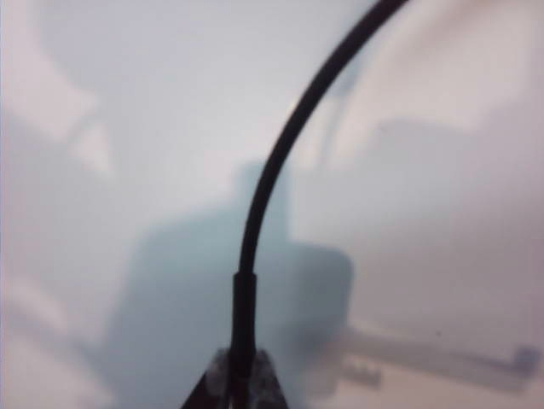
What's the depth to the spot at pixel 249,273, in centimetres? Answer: 9.2
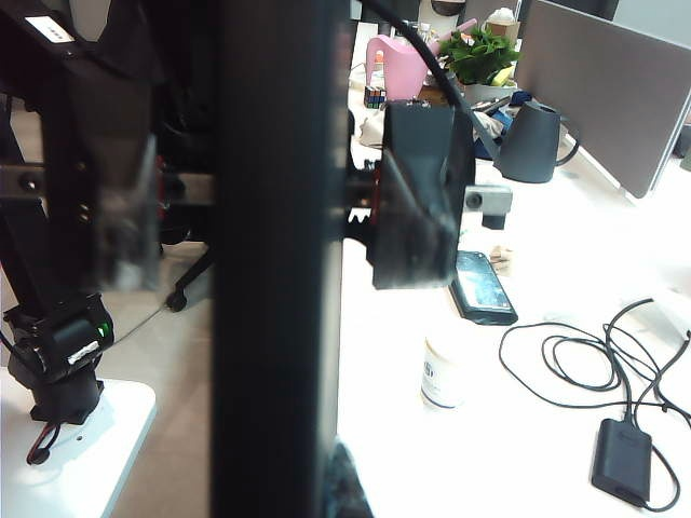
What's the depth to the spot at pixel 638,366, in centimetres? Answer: 68.2
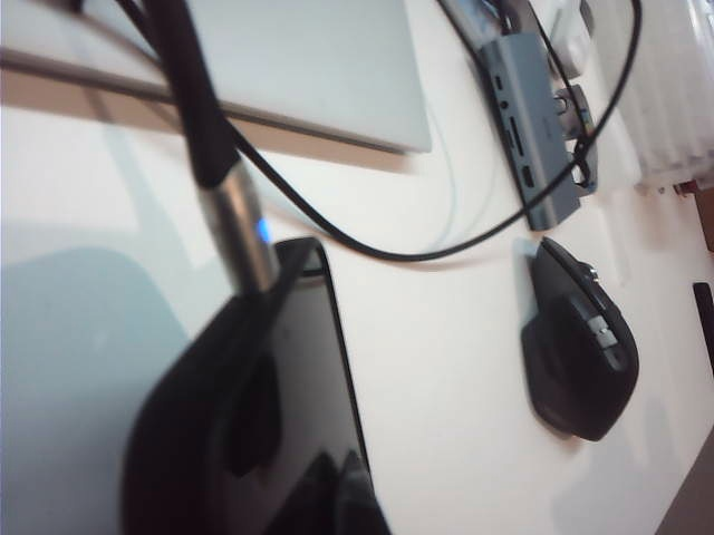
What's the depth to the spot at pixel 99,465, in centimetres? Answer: 11.3
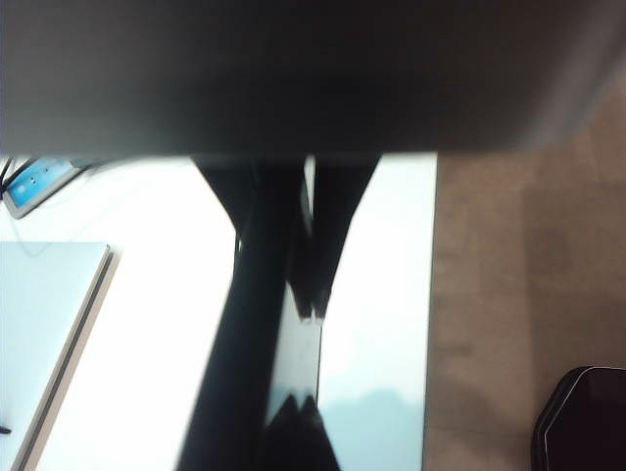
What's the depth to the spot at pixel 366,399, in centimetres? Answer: 27.5
